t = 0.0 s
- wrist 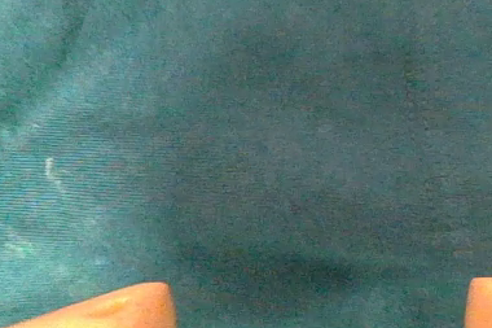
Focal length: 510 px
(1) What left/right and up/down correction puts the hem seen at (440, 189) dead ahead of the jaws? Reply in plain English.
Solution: In the plane perpendicular to the gripper's axis, the tool must move to align with the hem seen at (440, 189) by 2.8 centimetres right and 0.6 centimetres up.
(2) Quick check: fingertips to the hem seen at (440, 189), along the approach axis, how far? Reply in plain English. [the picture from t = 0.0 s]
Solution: Along the tool axis, the hem seen at (440, 189) sits beyond the tool tip by 2.9 centimetres.
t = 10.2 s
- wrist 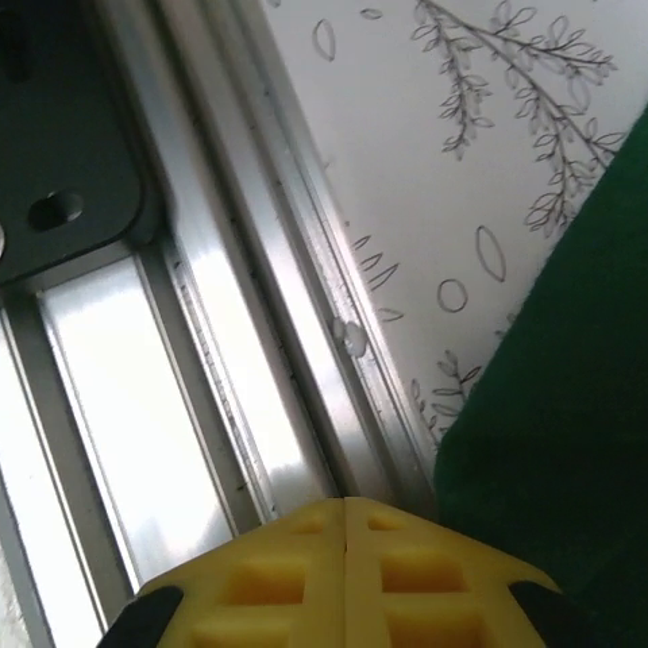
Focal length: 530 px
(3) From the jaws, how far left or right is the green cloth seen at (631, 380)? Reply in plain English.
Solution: The arm's lateral step to align the jaws with the green cloth seen at (631, 380) is 5.2 centimetres right.
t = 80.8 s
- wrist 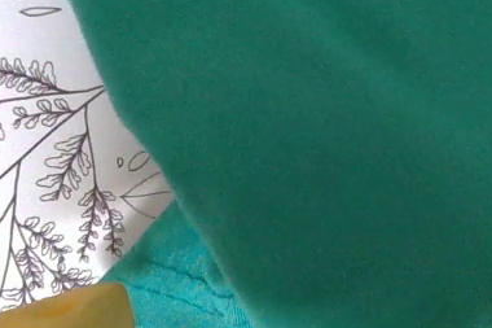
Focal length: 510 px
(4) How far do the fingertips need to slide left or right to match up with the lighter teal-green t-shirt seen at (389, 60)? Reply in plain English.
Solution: With respect to the gripper tips, the lateral displacement of the lighter teal-green t-shirt seen at (389, 60) is 1.4 centimetres right.
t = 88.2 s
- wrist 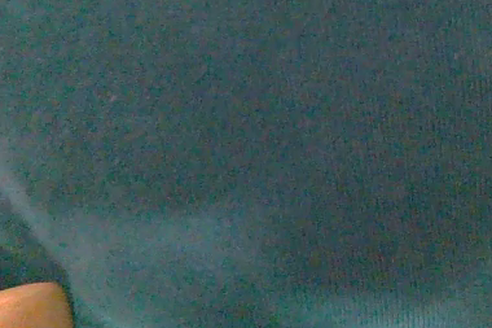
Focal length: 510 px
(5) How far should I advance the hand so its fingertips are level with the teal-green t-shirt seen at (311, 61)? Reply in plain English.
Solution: The approach depth from the fingertips to the teal-green t-shirt seen at (311, 61) is about 1.7 centimetres.
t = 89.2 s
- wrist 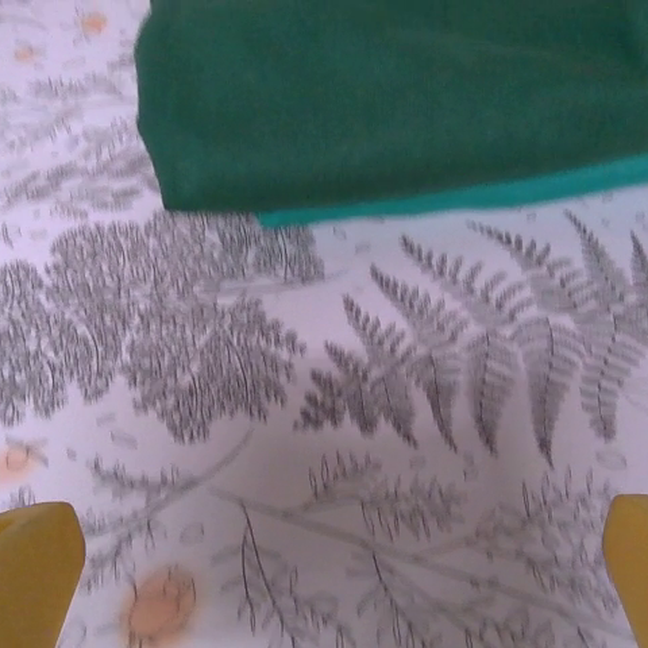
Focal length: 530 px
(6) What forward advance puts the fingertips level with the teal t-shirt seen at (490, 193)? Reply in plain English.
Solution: Depth-wise, along the approach, the teal t-shirt seen at (490, 193) lies in front of the fingers by 14.6 centimetres.
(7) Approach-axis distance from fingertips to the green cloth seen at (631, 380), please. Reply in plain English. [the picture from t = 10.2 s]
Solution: Along where the gripper points, the separation between its tips and the green cloth seen at (631, 380) is 1.2 centimetres.
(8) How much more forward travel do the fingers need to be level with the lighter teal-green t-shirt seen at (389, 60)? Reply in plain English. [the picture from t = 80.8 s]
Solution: The fingertips would draw even with the lighter teal-green t-shirt seen at (389, 60) after a forward move of 2.7 centimetres.
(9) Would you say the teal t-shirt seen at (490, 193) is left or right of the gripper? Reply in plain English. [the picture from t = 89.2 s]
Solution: Aligning the TCP with the teal t-shirt seen at (490, 193) requires a shift to the right.
